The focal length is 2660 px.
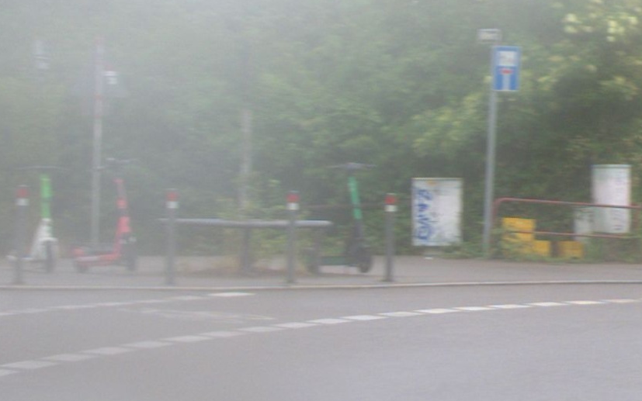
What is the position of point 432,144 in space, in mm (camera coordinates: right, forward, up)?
(1689, 40563, 843)

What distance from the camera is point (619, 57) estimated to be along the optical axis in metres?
39.2

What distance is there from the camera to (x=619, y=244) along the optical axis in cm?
3811

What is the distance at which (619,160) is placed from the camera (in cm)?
3965

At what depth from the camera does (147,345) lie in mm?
19399

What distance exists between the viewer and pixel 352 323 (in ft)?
74.9

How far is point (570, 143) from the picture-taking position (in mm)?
39613

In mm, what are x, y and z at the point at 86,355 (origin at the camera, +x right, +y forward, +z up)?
(-1617, 18398, -1062)

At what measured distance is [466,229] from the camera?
1561 inches

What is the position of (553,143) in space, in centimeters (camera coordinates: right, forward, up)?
(348, 3977, 86)

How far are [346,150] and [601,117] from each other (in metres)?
4.27

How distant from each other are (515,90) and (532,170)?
9.24ft

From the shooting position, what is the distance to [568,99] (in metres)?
39.3

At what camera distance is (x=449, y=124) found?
4035 centimetres

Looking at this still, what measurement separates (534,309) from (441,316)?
1737mm
